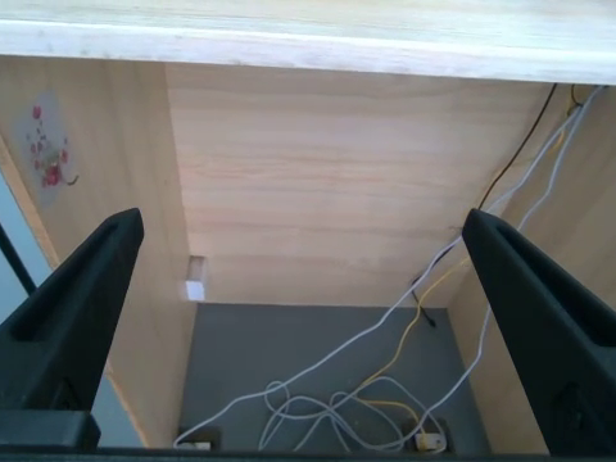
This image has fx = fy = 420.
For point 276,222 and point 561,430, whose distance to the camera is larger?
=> Point 276,222
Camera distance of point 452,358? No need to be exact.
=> 116 cm
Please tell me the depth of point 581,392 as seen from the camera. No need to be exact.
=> 9 cm
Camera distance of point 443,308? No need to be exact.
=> 126 cm
